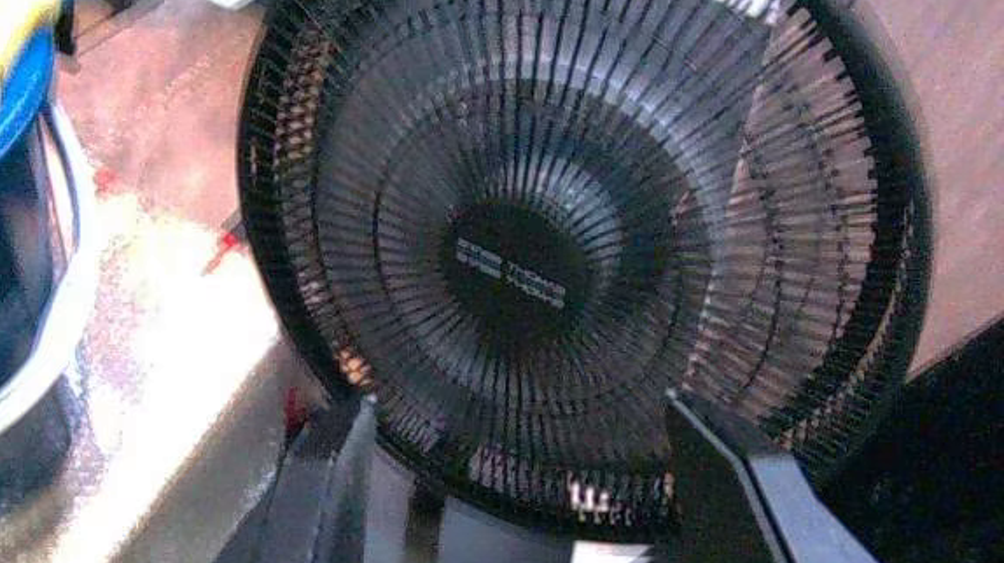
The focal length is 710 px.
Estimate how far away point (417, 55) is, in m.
0.327
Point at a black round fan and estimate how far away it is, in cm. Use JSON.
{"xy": [585, 208], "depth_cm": 31.8}
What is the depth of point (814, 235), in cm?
27.8
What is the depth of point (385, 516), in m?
0.743
